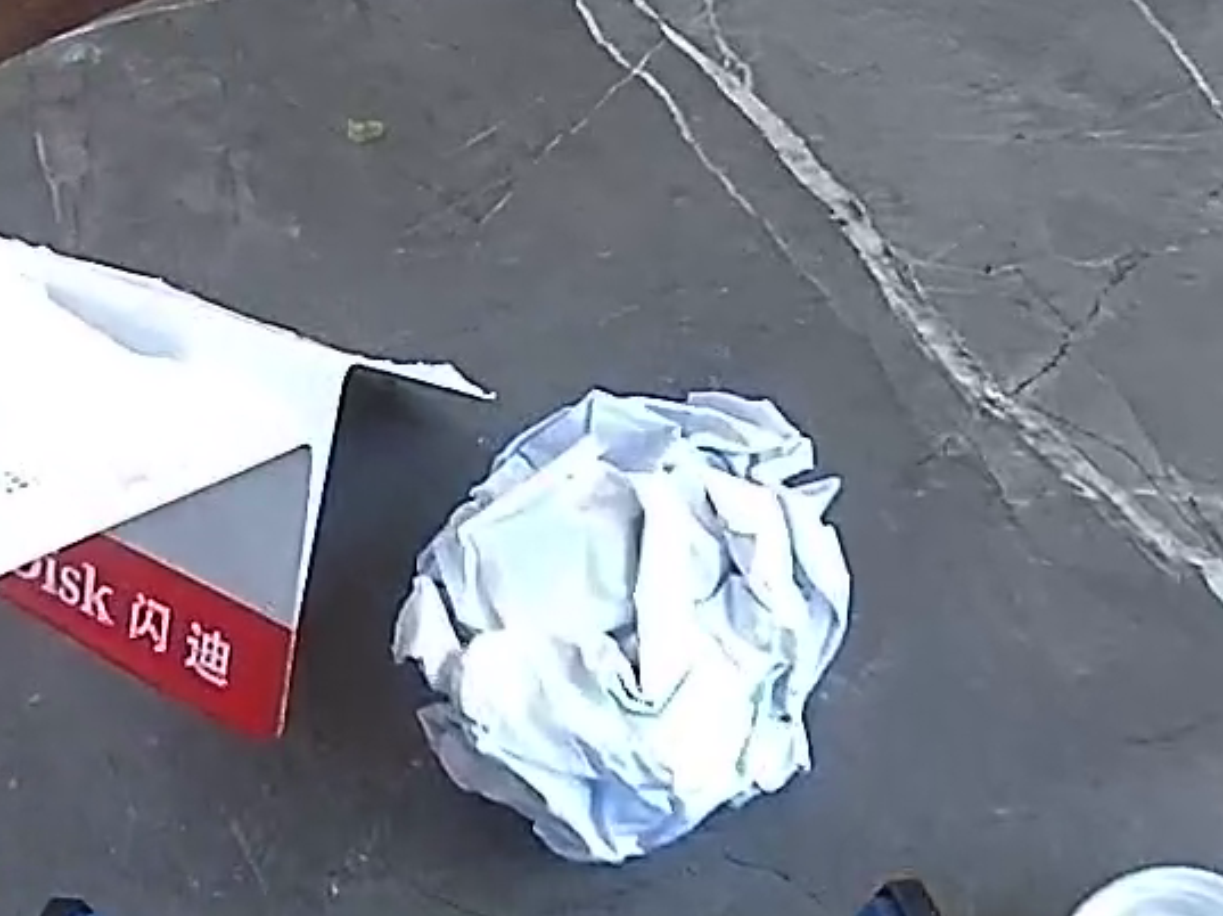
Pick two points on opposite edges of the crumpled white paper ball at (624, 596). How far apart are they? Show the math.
Physical size ≈ 4.9 cm
Opposite edges: (537, 422), (731, 809)
Apparent size = √((731 - 537)² + (809 - 422)²) = 433 px
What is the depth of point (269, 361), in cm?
16.2
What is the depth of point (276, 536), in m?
0.165
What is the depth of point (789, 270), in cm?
21.8
